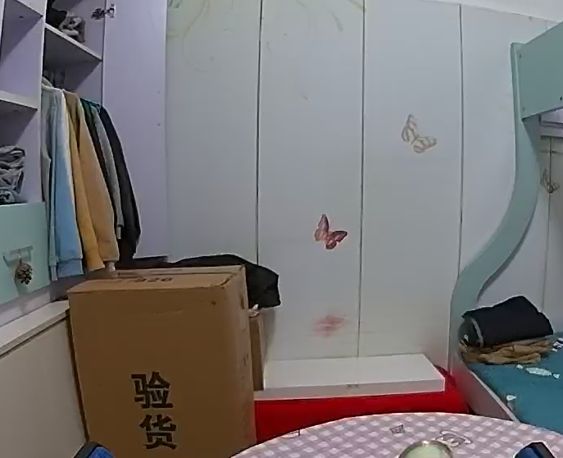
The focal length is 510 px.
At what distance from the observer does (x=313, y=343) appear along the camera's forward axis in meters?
1.934

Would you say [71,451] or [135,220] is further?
[135,220]

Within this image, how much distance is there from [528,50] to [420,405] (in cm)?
139.7

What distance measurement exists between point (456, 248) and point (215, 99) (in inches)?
43.25

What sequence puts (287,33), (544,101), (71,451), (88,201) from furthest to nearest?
1. (287,33)
2. (544,101)
3. (88,201)
4. (71,451)

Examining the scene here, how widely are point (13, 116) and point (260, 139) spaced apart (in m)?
0.916

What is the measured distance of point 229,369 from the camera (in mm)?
1215

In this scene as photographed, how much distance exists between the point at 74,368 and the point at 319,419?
0.809 meters

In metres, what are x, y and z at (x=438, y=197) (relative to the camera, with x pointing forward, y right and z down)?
(1.896, 0.607, -0.133)

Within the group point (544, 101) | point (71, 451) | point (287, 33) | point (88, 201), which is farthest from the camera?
point (287, 33)

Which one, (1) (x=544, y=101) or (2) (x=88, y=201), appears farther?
(1) (x=544, y=101)

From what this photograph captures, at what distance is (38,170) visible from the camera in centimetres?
133.5

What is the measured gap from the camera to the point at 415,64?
186.8 centimetres

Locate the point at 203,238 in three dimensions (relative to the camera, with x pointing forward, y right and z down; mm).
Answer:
(1918, -298, 32)

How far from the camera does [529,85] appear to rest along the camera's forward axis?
5.638 feet

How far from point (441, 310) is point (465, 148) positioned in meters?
0.653

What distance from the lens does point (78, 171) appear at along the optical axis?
139.6 cm

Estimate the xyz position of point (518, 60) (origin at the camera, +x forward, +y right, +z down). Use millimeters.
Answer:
(1798, 931, -712)

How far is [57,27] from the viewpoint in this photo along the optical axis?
150.3 centimetres

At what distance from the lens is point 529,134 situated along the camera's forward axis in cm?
183.5

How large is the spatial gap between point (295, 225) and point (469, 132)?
0.783 m

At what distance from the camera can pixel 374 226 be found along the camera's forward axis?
1.909 meters

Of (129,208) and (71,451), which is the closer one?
(71,451)
